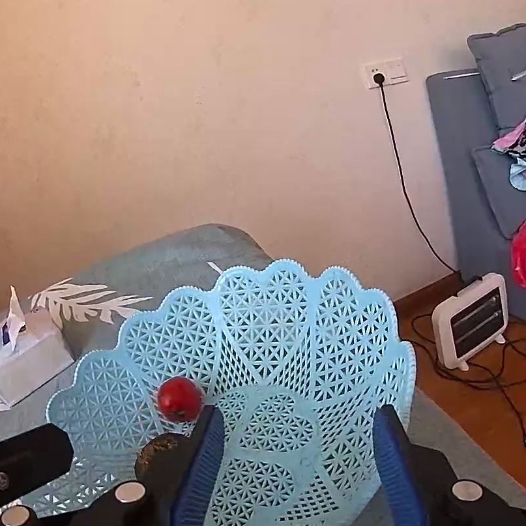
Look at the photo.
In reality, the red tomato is 2.9 cm wide.
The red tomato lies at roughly 23.6 cm from the camera.
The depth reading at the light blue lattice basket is 24.6 cm.
